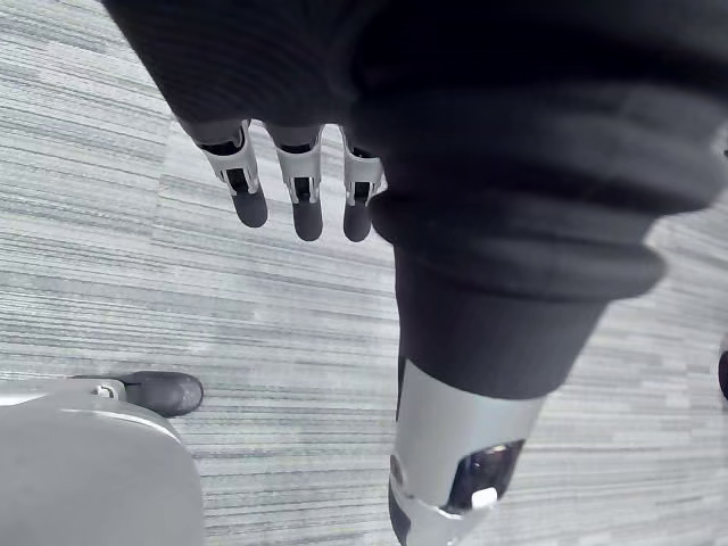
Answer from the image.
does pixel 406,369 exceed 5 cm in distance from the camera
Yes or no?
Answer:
Yes
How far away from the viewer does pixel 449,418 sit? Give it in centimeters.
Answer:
6.7 cm
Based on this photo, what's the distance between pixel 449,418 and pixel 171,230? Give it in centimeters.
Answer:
56.5 cm
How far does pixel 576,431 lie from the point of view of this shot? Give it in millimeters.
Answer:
772 mm
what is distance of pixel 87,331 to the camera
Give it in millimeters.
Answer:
473 mm
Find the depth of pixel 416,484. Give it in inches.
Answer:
3.0 in
